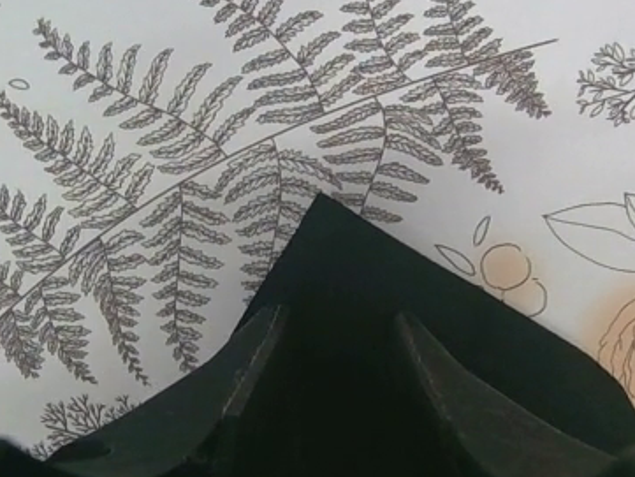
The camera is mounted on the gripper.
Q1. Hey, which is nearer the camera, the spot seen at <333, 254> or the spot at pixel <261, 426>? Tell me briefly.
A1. the spot at pixel <261, 426>

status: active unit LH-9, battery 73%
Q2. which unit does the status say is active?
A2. LH-9

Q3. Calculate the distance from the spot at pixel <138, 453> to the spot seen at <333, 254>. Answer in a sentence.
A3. My estimate is 8.5 centimetres.

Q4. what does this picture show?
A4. a dark, flat-looking item with a pointed corner lying on a light surface printed with fern and plant drawings, seen from a gripper's camera.

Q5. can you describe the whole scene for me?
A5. a pale surface is covered with dark line drawings of plants, including a big fern frond running diagonally and some round shapes with orange tinting on the right. a very dark, plain piece of something with a pointed corner covers the lower middle, and dark gripper parts show near the bottom edge.

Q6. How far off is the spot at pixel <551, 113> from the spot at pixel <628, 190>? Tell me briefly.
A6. Roughly 2.3 centimetres in a straight line.

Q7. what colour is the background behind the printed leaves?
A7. white or pale grey

